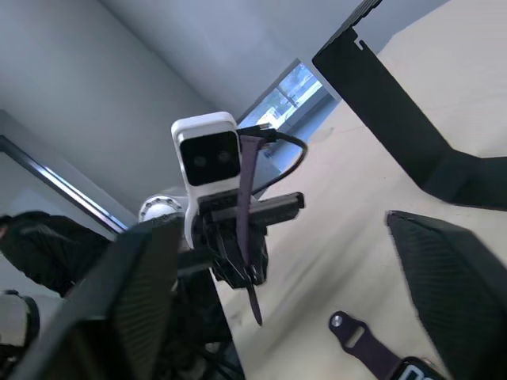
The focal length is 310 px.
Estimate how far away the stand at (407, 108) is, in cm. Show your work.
True size ≈ 17.8 cm
Opposite edges: (341, 26), (488, 208)
Size in the image = √((488 - 341)² + (208 - 26)²) = 234 px
Distance = focal length · true size / size in the image = 310 · 17.8 / 234 = 23.6 cm
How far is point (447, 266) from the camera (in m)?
0.07
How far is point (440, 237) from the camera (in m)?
0.07
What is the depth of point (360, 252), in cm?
32.3
